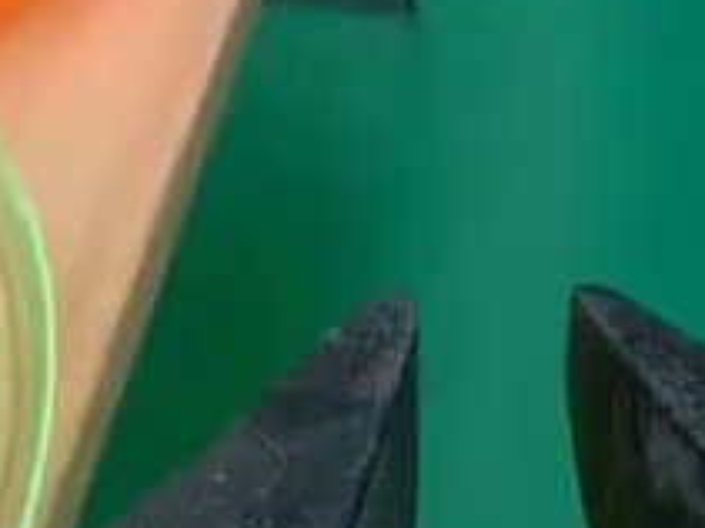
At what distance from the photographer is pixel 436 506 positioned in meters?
0.317

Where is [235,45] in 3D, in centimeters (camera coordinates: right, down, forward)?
(-2.4, -4.6, 22.4)

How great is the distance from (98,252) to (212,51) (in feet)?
0.156

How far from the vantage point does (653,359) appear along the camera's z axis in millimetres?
86

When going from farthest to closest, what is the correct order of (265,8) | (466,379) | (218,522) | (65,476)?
(265,8), (466,379), (65,476), (218,522)

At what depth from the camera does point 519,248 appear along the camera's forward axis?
35.0cm

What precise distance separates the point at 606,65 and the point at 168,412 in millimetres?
190

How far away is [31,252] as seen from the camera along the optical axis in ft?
0.652

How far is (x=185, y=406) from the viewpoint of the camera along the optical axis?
340 mm

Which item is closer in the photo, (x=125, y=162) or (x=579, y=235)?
(x=125, y=162)

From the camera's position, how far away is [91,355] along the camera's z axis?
189 millimetres

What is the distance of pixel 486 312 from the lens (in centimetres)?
34.2

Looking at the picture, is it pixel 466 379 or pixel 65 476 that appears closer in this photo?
pixel 65 476

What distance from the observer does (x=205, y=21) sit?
219mm

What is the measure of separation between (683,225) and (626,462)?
27.5 cm

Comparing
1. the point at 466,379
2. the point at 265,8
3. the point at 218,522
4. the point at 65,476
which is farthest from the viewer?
the point at 265,8

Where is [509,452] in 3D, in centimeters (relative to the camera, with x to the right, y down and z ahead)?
(4.6, 5.5, 32.1)

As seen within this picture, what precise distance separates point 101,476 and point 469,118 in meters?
0.167

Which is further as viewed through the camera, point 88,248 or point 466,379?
point 466,379

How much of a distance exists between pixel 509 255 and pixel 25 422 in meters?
0.197

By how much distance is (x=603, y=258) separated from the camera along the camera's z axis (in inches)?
13.55

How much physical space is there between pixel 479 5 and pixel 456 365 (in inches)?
5.63

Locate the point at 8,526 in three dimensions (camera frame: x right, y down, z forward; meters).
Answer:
(-0.054, 0.041, 0.177)
